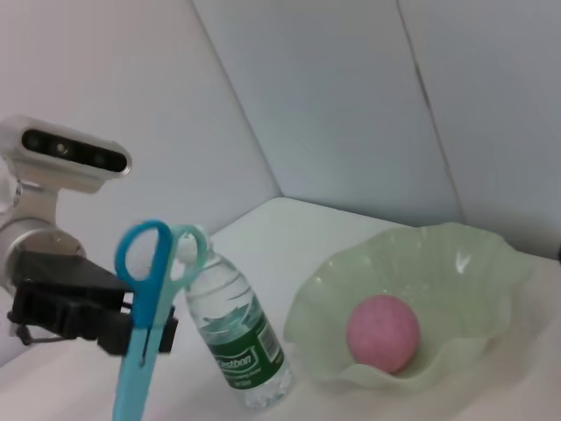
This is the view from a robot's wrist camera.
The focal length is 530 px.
The photo places the spot at 543,217 at a depth of 55.2 centimeters.
The photo places the spot at 198,81 at a depth of 88.0 centimeters.
The photo places the spot at 110,82 at a depth of 81.8 centimeters.
The photo places the spot at 431,124 at a depth of 60.1 centimeters.
The photo places the spot at 476,139 at a depth of 56.5 centimeters.
The photo places the spot at 220,45 at a depth of 85.5 centimeters.
